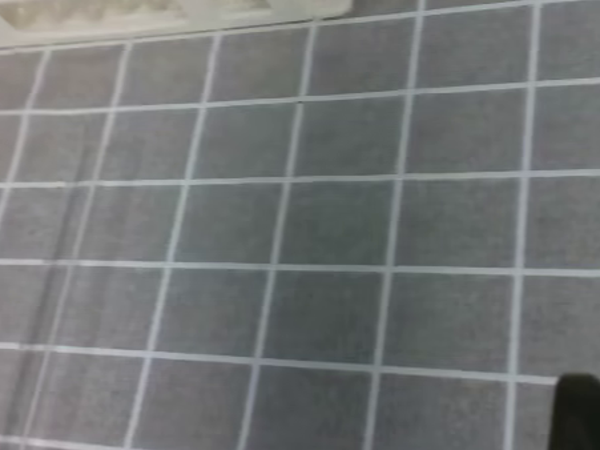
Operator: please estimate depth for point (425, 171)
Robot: 12.4 in
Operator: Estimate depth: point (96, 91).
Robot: 15.3 in
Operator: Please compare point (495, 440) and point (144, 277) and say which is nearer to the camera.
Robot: Point (495, 440)
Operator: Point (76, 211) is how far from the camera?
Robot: 14.3 in
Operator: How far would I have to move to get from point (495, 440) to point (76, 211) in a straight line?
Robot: 8.1 in
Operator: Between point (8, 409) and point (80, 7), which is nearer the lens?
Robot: Point (8, 409)
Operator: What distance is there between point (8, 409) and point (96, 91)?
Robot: 6.0 in
